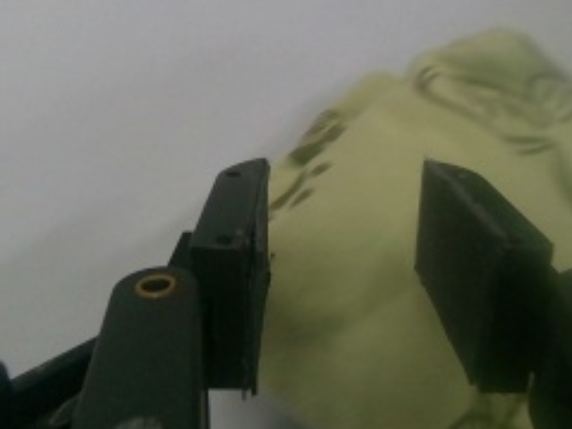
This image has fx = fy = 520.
[request] How far are the spot at pixel (x=144, y=212) and the spot at pixel (x=195, y=116) from each other?
[A] 2.3 cm
[B] 4.5 cm
[reply] B
[request] Estimate how far the spot at pixel (x=46, y=104) lies from the spot at pixel (x=46, y=267) in the physical scene.
[A] 13.4 cm
[B] 6.5 cm
[C] 27.4 cm
[reply] B
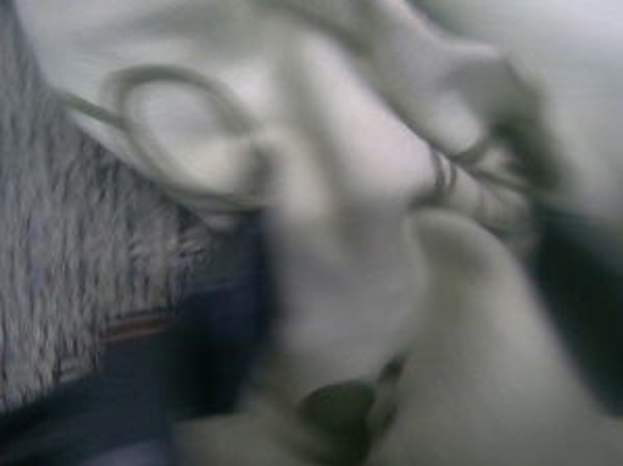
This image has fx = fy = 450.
[request] How far are the spot at pixel (x=538, y=100) and the spot at pixel (x=540, y=161) from each other?
[reply] 1.4 cm
[request] Estimate how far the spot at pixel (x=503, y=132) lies from the spot at pixel (x=476, y=154) in the physical scene.
[reply] 0.8 cm
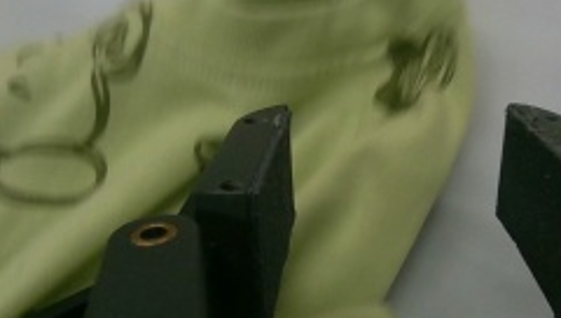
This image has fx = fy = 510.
[request] How far are the spot at pixel (x=104, y=150) and the spot at pixel (x=132, y=188) from each other?
[reply] 1.7 cm
[request] Estimate how far the spot at pixel (x=480, y=45) lies from the spot at pixel (x=410, y=43) in the physical scene.
[A] 1.3 cm
[B] 2.9 cm
[C] 0.6 cm
[reply] B
